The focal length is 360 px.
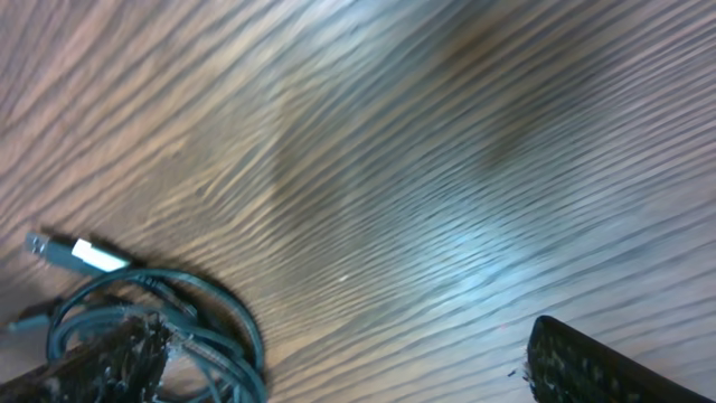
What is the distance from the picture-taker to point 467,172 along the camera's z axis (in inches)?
5.15

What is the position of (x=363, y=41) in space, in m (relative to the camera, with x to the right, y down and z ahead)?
(0.003, -0.051, 0.117)

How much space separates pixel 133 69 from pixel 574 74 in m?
0.154

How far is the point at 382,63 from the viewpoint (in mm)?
119

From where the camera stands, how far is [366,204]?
5.71 inches

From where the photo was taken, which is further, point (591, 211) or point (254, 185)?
point (254, 185)

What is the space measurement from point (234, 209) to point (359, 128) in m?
0.068

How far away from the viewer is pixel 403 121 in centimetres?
12.6

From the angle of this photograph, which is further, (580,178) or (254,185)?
(254,185)

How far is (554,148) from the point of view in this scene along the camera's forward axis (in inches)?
4.75

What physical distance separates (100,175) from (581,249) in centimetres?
20.7

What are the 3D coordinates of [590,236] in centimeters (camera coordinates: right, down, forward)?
(8.7, 1.4, 13.3)

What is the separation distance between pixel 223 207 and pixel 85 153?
0.220ft

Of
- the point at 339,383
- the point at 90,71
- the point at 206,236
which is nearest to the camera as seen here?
the point at 90,71

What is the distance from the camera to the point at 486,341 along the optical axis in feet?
0.547

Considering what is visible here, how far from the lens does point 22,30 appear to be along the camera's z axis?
0.139 m

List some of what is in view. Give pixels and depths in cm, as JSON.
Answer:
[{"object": "coil", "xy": [213, 302], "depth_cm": 19.1}]

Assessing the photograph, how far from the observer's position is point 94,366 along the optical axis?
67mm
